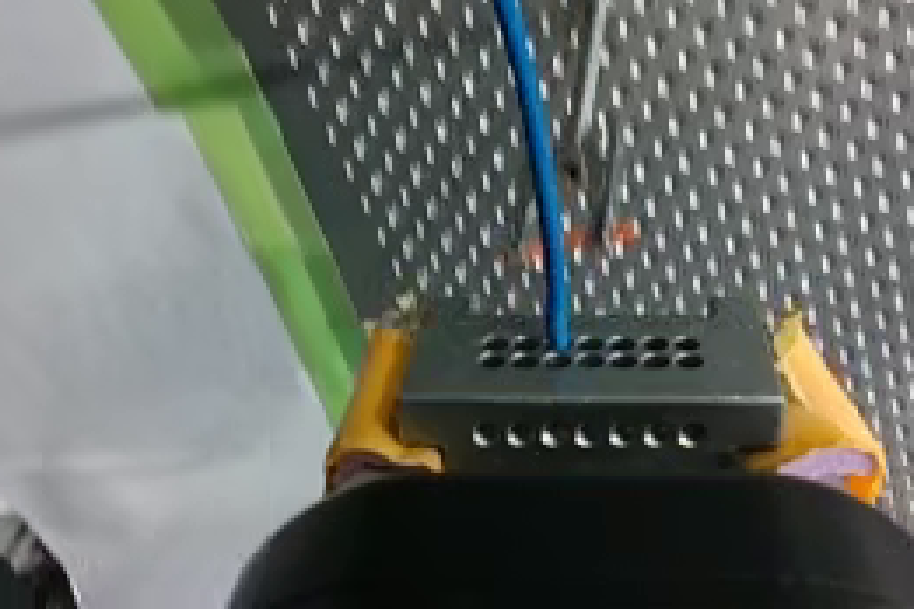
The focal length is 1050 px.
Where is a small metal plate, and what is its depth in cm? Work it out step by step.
Location: (660, 400)
Opposite edges: (404, 386), (779, 386)
Apparent size = 779 - 404 = 375 px
True size: about 4.1 cm
Distance from the camera = focal length * true size / apparent size = 1050 * 4.1 / 375 = 11.5 cm
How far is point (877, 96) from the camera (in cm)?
43.5
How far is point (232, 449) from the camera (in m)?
0.614
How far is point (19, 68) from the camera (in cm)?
46.6
